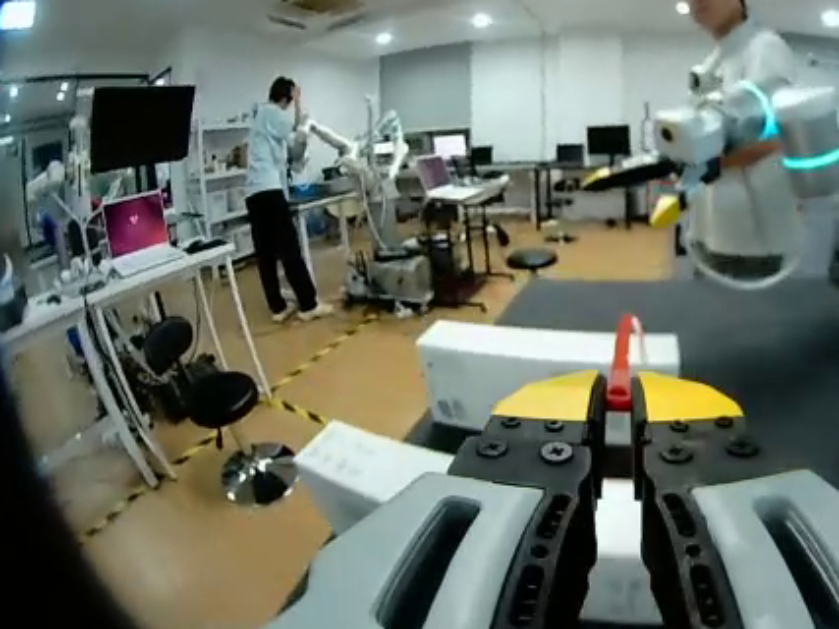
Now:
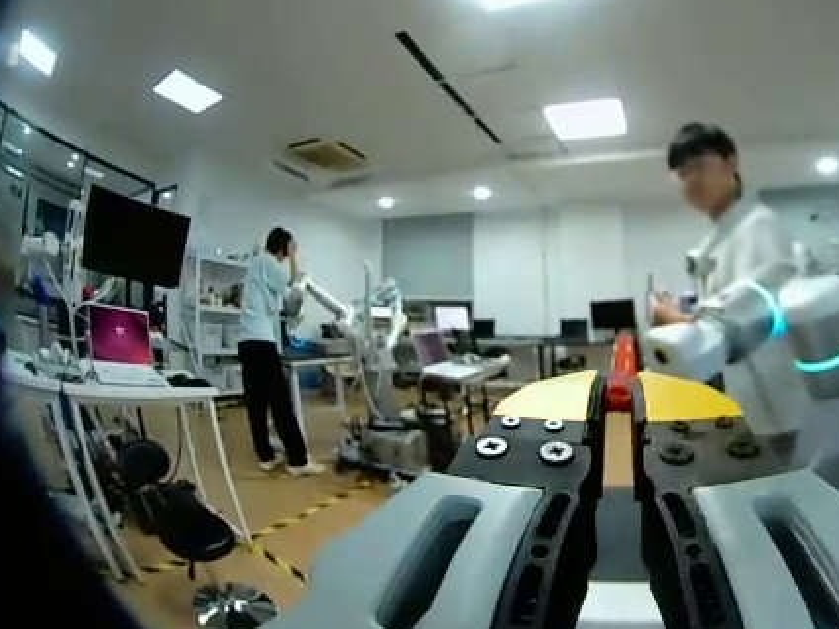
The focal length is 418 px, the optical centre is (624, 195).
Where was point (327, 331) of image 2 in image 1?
[328, 174]
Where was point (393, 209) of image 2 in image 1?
[391, 44]
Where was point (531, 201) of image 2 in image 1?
[531, 28]
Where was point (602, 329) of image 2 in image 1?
[597, 154]
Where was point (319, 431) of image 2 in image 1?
[326, 273]
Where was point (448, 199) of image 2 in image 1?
[447, 29]
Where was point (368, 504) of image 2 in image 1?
[376, 337]
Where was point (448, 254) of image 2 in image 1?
[447, 83]
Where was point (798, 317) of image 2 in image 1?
[787, 116]
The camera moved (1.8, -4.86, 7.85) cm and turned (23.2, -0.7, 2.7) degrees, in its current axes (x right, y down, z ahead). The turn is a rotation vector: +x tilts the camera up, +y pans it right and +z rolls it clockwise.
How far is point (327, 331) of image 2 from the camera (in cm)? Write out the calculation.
Same point in image 1: (328, 174)
Lens distortion: too large to triangulate
Depth ≈ 407.4 cm
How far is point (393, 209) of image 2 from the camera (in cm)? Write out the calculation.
Same point in image 1: (391, 44)
Lens distortion: too large to triangulate
Depth ≈ 497.9 cm
